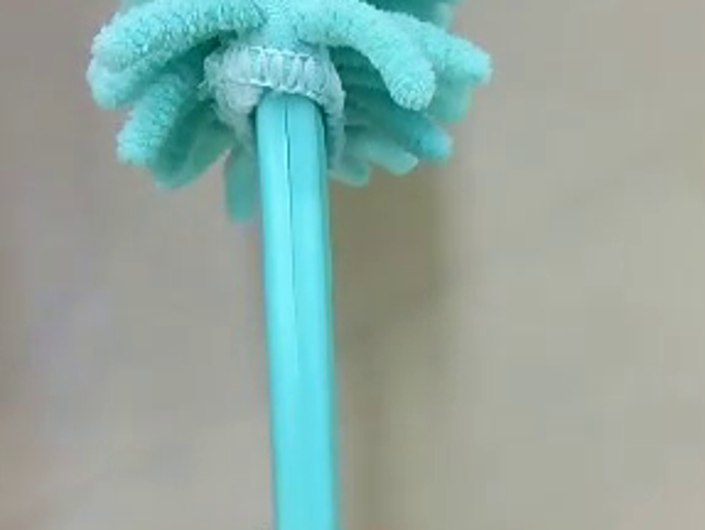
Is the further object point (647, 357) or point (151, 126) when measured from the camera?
point (647, 357)

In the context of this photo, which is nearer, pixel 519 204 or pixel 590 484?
pixel 590 484

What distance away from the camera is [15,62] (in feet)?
1.26

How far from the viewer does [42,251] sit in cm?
35.8

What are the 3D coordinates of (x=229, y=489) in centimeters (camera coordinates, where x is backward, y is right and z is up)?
(-33.0, -4.6, -8.5)

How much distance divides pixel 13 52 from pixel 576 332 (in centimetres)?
27.6

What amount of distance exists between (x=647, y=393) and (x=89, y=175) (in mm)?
245

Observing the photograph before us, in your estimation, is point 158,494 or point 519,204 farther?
point 519,204

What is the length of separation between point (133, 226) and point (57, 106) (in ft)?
0.23

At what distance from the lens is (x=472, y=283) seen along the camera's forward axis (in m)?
0.35

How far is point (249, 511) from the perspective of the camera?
12.87 inches

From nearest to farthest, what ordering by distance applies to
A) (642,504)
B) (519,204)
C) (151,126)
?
(151,126) → (642,504) → (519,204)

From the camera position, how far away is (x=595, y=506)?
0.32 meters

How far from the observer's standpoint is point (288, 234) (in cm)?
13.4

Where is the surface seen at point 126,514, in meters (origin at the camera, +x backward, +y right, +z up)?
(-0.328, -0.087, -0.096)

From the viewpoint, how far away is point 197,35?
13.6cm

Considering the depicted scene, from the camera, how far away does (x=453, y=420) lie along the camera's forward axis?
334 mm

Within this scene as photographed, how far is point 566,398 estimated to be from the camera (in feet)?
1.10

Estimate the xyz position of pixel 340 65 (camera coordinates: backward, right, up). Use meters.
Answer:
(-0.144, -0.002, 0.033)

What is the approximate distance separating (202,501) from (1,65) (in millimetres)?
219

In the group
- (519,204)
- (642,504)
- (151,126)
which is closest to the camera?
(151,126)

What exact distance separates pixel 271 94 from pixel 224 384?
21.9 cm

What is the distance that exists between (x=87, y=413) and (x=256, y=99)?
23.6cm
